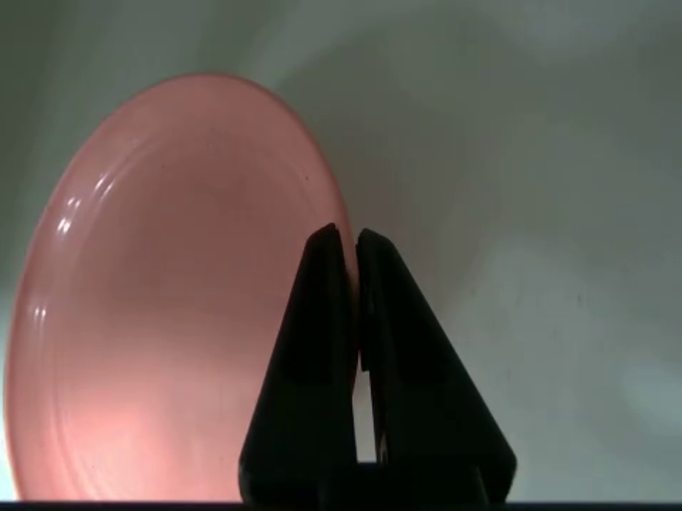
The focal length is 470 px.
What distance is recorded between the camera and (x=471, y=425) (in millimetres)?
71

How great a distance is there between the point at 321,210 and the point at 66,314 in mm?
120

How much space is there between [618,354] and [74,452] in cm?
18.8

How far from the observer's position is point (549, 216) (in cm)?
16.4

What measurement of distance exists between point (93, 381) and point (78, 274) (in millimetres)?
42

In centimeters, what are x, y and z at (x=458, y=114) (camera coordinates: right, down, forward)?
(4.9, -5.9, 19.7)

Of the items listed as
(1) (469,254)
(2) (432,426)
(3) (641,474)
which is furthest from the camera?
(1) (469,254)

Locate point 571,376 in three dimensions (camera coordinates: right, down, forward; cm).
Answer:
(6.7, 3.6, 13.9)

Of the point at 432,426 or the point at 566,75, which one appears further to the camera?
the point at 566,75

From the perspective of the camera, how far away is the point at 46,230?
0.18 m

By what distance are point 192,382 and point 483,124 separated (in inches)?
5.88

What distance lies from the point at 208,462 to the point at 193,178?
0.311 ft

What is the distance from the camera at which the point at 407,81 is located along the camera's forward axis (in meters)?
0.21

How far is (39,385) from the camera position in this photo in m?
0.18

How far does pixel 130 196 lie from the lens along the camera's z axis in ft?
0.56

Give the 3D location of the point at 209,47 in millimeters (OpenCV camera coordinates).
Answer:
(-83, -130, 285)

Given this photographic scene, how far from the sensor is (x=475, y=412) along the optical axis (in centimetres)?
7.4

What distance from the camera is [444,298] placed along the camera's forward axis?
0.16 metres

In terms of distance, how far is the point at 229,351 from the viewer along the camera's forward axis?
0.15 meters

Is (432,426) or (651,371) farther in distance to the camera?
(651,371)

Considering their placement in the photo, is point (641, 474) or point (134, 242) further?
point (134, 242)

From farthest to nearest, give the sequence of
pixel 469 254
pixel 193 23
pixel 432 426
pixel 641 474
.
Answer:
pixel 193 23 > pixel 469 254 > pixel 641 474 > pixel 432 426

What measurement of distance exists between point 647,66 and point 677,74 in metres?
0.01
